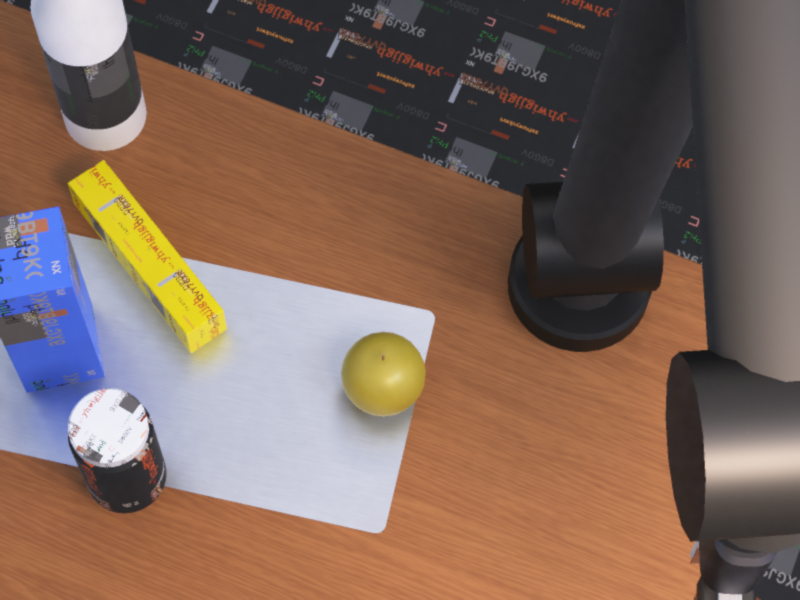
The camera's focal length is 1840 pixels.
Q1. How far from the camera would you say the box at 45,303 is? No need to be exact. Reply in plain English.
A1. The depth is 1.4 m.

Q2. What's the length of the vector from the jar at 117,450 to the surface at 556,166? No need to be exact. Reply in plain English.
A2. Estimated: 1.2 m.

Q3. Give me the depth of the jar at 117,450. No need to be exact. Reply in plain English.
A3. 1.4 m.

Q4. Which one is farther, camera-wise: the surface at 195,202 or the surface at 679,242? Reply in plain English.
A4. The surface at 679,242 lies farther out.

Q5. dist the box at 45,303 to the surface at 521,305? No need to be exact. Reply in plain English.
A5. Straight line: 0.4 m.

